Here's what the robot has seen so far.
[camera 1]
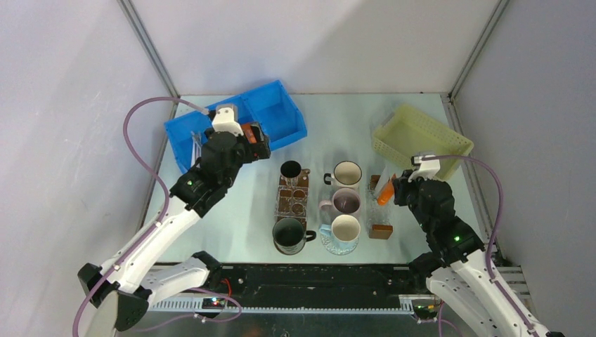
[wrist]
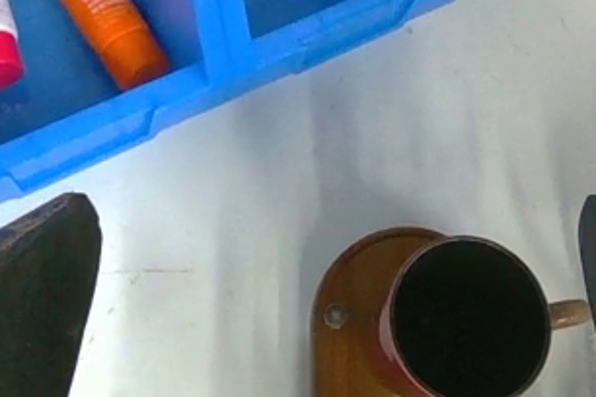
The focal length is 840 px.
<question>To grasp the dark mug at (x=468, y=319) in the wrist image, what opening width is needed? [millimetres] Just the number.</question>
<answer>66</answer>
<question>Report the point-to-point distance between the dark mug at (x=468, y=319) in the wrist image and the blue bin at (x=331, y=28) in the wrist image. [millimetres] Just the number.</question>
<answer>165</answer>
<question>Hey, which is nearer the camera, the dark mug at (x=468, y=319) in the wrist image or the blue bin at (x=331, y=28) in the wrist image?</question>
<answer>dark mug</answer>
